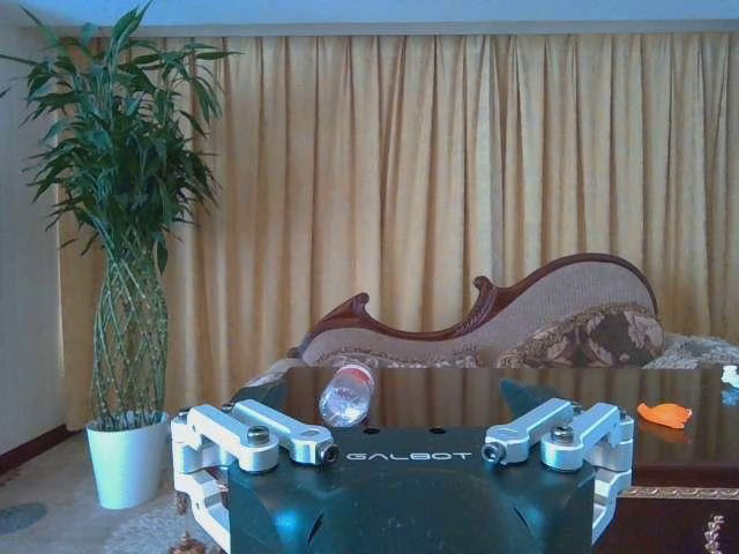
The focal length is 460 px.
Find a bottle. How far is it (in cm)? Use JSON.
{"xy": [344, 396], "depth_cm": 58.5}
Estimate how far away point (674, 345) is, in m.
1.80
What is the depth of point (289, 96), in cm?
261.6
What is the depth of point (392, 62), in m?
2.61
